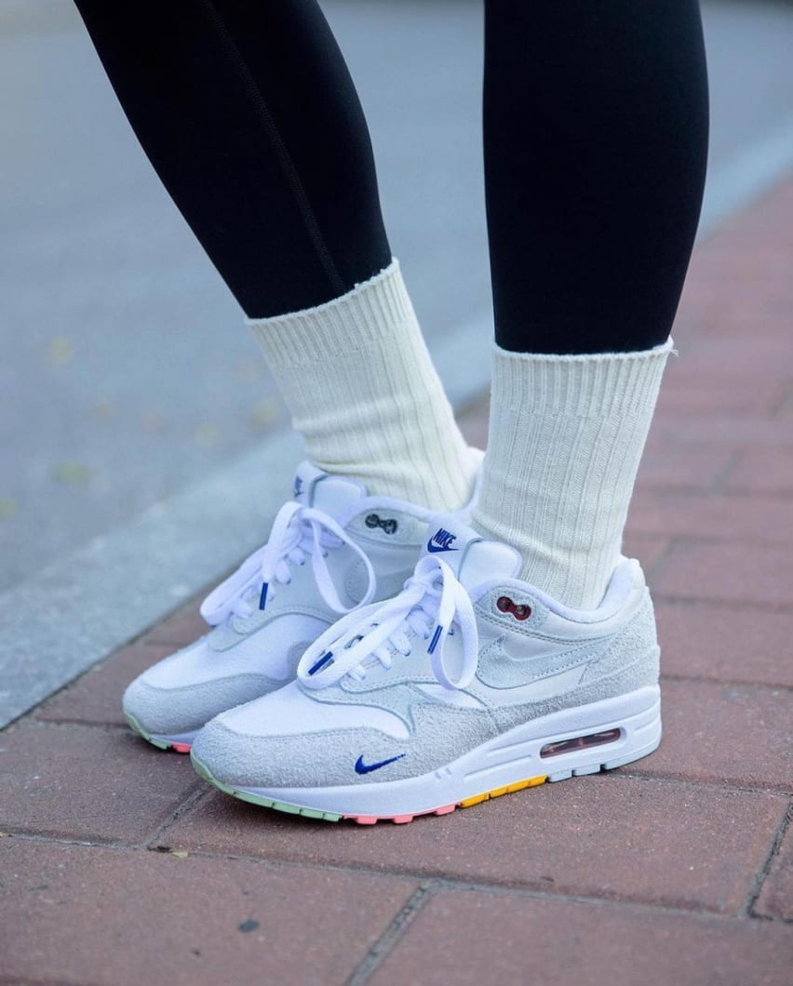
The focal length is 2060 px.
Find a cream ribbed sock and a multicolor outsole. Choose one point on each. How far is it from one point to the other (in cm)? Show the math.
Cream ribbed sock: pixel (566, 461), depth ≈ 100.5 cm
Multicolor outsole: pixel (363, 819), depth ≈ 100.4 cm
Gap in the image plane ≈ 20.0 cm
Depth gap = 100.5 - 100.4 = 0.1 cm
Distance = √(gap in the image plane² + depth gap²) = √(20.0² + 0.1²) = 20.0 cm
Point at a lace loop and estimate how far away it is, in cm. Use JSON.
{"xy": [392, 626], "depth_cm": 102.2}
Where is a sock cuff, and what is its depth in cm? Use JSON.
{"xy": [579, 381], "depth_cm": 98.8}
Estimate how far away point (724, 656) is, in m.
1.196
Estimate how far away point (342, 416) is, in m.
1.103
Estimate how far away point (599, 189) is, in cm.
95.2
